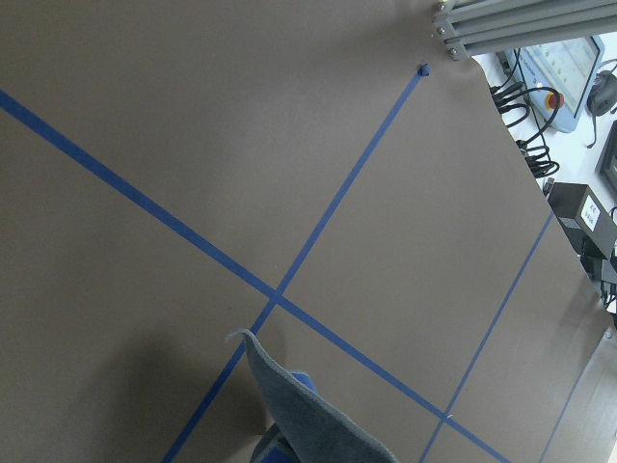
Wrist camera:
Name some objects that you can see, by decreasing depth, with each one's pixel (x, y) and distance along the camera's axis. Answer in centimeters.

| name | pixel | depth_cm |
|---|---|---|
| black headset | [602, 97] | 99.2 |
| black box | [585, 222] | 93.9 |

